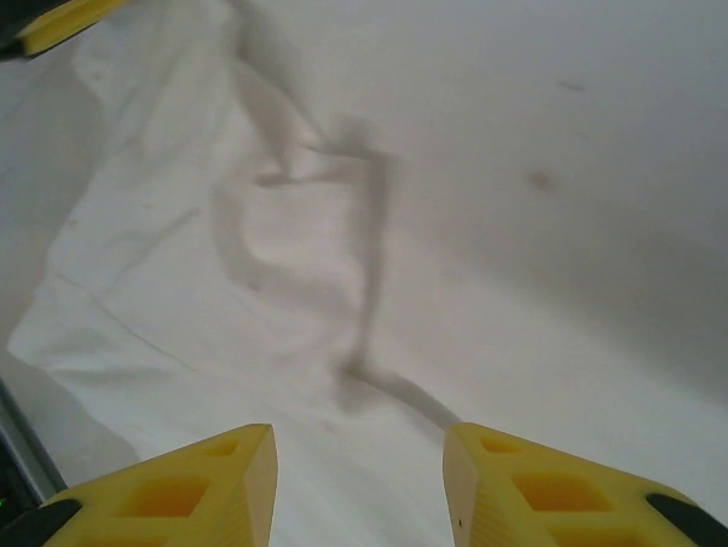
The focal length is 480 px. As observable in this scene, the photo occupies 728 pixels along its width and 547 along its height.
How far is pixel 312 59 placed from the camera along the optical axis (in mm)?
192

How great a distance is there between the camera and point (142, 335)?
0.26 metres

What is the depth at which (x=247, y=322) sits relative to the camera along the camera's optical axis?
0.21 m

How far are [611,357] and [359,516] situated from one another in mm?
105

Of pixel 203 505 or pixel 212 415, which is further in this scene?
pixel 212 415

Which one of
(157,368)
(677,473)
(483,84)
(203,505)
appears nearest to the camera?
(203,505)

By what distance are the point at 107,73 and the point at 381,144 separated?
217mm

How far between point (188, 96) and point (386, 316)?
16.0 cm

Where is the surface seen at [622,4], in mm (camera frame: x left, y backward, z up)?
(-70, -130, 73)

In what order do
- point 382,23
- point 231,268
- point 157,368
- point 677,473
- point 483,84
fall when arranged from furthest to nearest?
1. point 157,368
2. point 231,268
3. point 382,23
4. point 483,84
5. point 677,473

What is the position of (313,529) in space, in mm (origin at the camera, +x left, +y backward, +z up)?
(20, -188, -101)

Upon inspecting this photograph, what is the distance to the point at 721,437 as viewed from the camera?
118mm

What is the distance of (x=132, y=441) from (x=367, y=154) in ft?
0.71

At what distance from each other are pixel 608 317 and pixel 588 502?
7.6 cm

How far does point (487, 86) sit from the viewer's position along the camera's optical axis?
0.15 metres

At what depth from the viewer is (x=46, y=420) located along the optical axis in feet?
1.12

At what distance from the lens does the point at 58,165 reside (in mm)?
327

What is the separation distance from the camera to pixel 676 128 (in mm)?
123

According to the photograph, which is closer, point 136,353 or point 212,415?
point 212,415

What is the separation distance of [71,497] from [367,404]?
12.1 centimetres

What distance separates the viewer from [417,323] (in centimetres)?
16.5

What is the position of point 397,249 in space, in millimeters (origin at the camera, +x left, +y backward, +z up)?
(-12, -170, 8)

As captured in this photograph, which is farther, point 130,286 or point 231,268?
point 130,286
